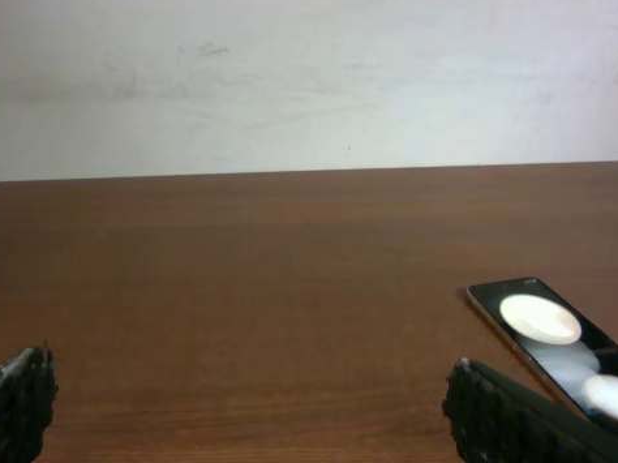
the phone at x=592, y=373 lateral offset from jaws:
right by 23.0 centimetres
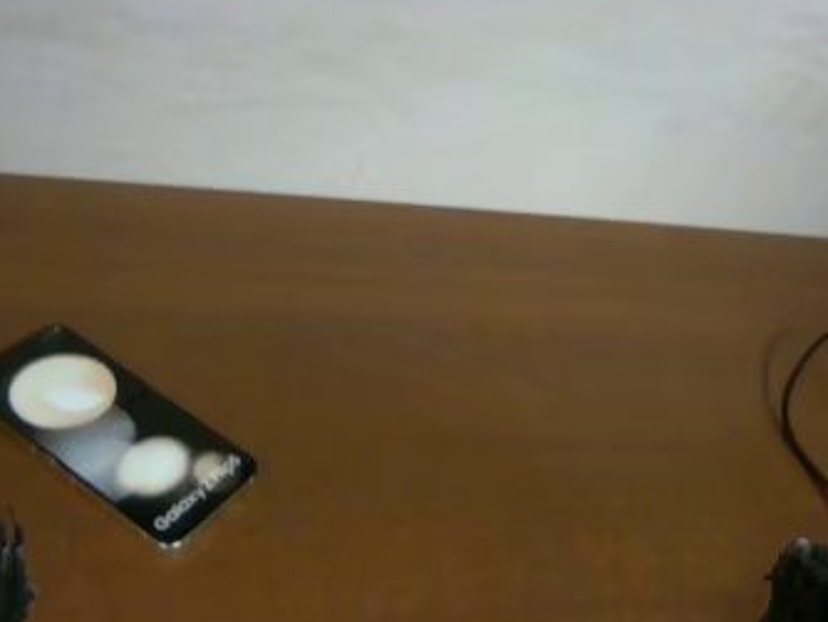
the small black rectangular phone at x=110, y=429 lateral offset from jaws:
left by 16.5 centimetres
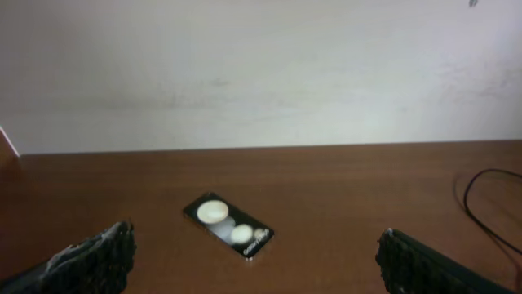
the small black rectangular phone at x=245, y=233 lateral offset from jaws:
left by 2.6 centimetres
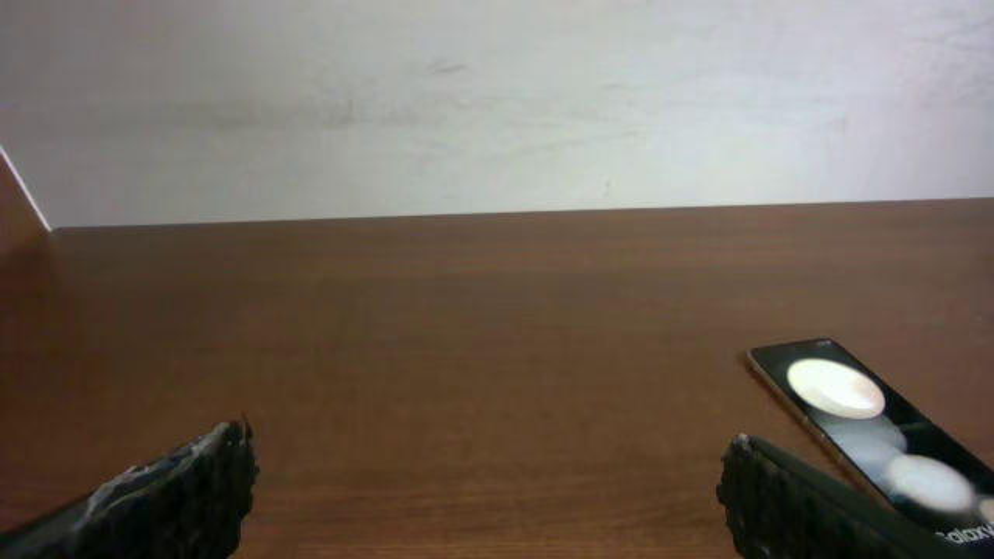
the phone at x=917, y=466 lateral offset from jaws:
right by 23.5 centimetres
